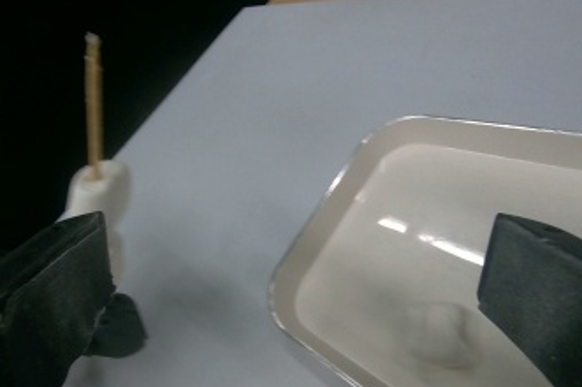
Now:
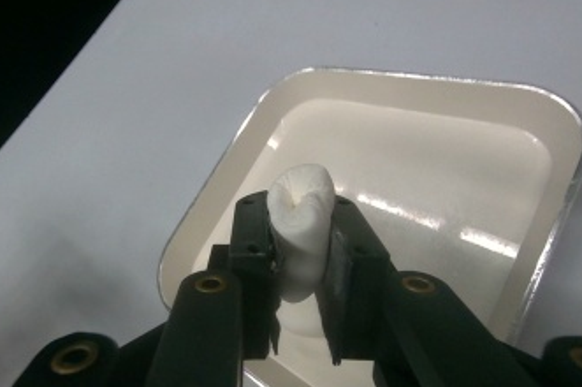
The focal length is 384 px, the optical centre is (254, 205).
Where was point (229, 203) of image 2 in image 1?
[331, 235]
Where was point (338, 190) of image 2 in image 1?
[441, 229]
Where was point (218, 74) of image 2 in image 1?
[312, 117]
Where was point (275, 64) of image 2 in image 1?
[369, 109]
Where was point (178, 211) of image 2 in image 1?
[278, 241]
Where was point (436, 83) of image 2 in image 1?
[544, 135]
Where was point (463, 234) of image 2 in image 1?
hidden
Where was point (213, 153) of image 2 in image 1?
[311, 189]
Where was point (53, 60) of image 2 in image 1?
[143, 97]
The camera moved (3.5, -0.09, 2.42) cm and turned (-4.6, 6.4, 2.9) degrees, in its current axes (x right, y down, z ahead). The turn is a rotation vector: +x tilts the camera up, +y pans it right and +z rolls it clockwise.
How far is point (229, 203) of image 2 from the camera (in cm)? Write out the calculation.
Same point in image 1: (331, 235)
Lens distortion: small
Without the rotation = (331, 235) rotated by (4.6, -6.4, -2.9) degrees = (288, 201)
Disparity in x = 288 − 229 = 59 px
Pixels from centre = 288 − 254 = 34 px
Depth = (focal length × move right − pixels from centre × move ahead) ÷ disparity = (384 × 3.5 − 34 × 2.42) ÷ 59 = (1344 − 82.28) ÷ 59 = 1261.72 ÷ 59 = 21.4 cm
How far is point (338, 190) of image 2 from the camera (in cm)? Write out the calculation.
Same point in image 1: (441, 229)
Lens distortion: small
Without the rotation = (441, 229) rotated by (4.6, -6.4, -2.9) degrees = (390, 190)
Disparity in x = 390 − 338 = 52 px
Pixels from centre = 390 − 254 = 136 px
Depth = (focal length × move right − pixels from centre × move ahead) ÷ disparity = (384 × 3.5 − 136 × 2.42) ÷ 52 = (1344 − 329.12) ÷ 52 = 1014.88 ÷ 52 = 19.5 cm
